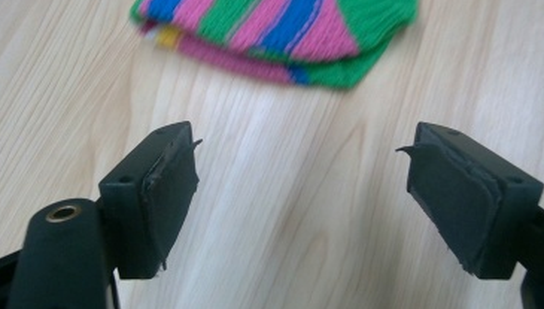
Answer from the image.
I'd like to know how much farther the spot at [88, 24] is than the spot at [315, 184] from where the camera is. No need to be exact. 0.06 m
I'd like to know how much farther the spot at [400, 217] is than the spot at [175, 155] from where the camera is. No need to be exact. 0.04 m
I'd like to know how much farther the spot at [377, 224] is than the spot at [492, 223] from where the camera is. No need to be exact. 0.06 m
Along the viewing direction, how far away is the spot at [231, 306]? No need to be exact. 0.13 m
Give the 3D distance separating the spot at [175, 155] and the spot at [400, 217]. No need to be exact. 0.09 m
